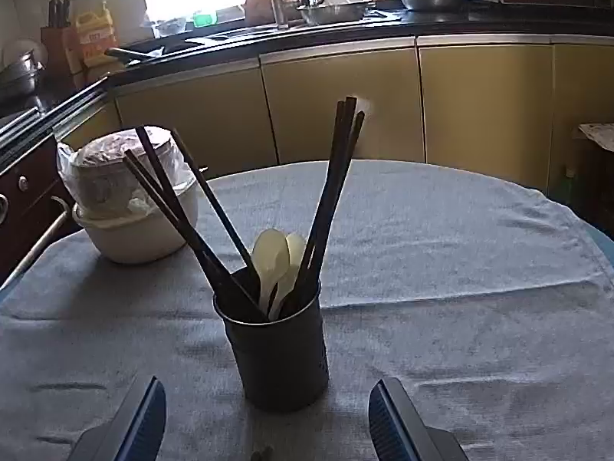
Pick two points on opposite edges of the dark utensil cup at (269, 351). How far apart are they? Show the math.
Actual size ≈ 6.9 cm
Edge pixels: (235, 356), (324, 345)
Size in the image = √((324 - 235)² + (356 - 345)²) = 90 px
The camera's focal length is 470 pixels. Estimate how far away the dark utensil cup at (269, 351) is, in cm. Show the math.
Distance = focal length × actual size / size in the image = 470 × 6.9 / 90 = 36.0 cm
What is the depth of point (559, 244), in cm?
48.7
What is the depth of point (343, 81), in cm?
118.4
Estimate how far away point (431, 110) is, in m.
1.202
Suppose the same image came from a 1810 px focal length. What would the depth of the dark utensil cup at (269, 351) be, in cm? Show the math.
Distance = focal length × actual size / size in the image = 1810 × 6.9 / 90 = 138.8 cm
